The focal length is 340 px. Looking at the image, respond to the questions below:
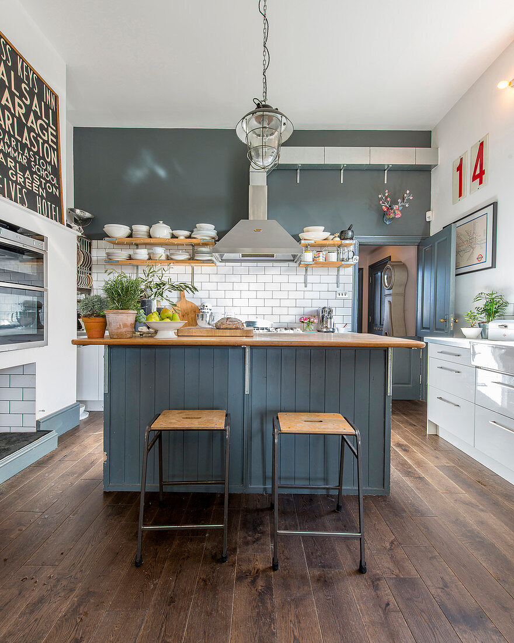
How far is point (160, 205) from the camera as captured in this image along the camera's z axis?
436 centimetres

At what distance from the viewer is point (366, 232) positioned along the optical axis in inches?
172

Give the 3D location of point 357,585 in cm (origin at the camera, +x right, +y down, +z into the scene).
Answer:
(42, 110, 141)

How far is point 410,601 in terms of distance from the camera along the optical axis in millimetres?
1332

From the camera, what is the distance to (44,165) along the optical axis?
9.75 feet

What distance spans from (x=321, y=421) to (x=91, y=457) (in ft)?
6.51

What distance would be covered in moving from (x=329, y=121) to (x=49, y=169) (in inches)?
127

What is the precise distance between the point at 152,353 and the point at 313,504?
1356 mm

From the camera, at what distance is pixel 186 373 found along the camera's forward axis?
2.14 metres

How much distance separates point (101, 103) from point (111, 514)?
4275 mm

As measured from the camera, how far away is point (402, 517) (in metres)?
1.90

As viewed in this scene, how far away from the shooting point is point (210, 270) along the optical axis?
14.3 feet

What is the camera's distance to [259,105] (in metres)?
1.97

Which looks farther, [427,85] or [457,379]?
[427,85]

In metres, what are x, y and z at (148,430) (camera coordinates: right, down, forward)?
(-0.50, 0.51, 1.57)

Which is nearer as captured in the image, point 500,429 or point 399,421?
point 500,429

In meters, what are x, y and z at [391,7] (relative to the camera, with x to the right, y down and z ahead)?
(1.05, -2.45, 2.63)

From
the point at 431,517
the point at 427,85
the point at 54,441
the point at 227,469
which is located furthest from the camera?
the point at 427,85

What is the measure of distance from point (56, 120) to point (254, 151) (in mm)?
2326

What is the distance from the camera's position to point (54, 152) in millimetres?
3113

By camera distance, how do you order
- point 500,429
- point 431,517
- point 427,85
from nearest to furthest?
point 431,517
point 500,429
point 427,85

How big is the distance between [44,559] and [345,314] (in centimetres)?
371

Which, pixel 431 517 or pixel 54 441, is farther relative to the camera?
pixel 54 441
